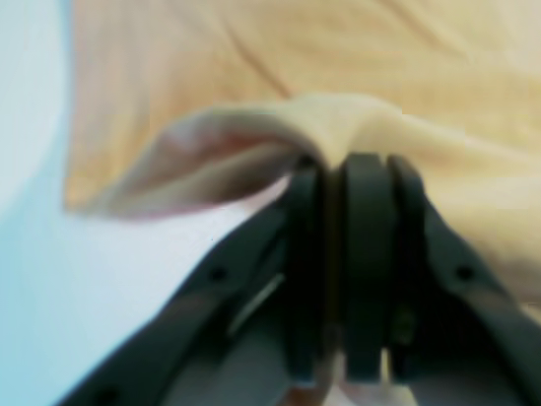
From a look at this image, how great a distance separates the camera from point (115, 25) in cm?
25.5

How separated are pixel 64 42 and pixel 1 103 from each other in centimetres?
3.7

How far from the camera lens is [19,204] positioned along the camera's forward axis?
223 millimetres

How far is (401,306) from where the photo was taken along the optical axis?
9.7 cm

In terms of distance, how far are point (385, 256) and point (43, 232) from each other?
164mm

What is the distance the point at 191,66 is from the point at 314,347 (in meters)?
0.180

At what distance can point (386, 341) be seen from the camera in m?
0.099

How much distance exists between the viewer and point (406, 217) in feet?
0.327

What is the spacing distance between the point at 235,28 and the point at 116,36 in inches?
2.07

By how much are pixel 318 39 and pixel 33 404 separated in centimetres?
18.9

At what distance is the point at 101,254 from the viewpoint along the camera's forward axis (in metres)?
0.220

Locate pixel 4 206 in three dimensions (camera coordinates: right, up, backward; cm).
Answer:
(-10.0, -0.2, -22.2)

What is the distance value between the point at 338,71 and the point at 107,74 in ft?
0.329

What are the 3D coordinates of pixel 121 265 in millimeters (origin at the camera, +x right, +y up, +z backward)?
(-57, -25, -220)

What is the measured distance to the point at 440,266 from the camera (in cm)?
8.5

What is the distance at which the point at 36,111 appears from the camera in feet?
0.777

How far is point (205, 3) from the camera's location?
0.265 meters

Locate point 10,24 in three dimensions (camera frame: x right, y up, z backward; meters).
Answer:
(-0.108, 0.076, -0.249)
